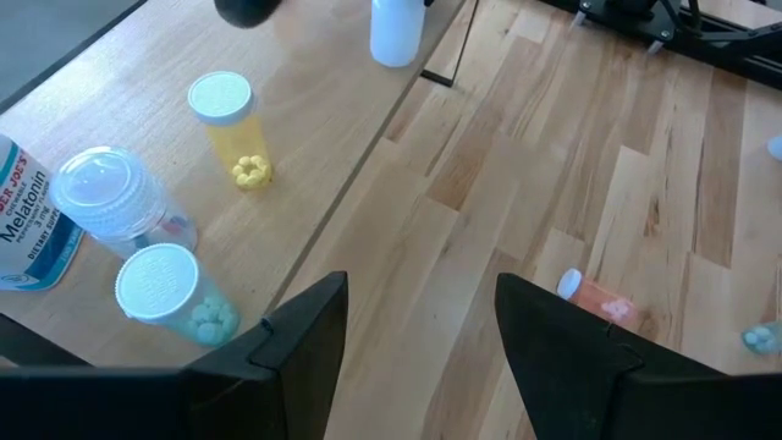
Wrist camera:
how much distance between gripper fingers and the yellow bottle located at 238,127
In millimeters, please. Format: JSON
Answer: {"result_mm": 118}
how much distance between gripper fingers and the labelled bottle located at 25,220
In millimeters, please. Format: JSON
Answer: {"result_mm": 171}
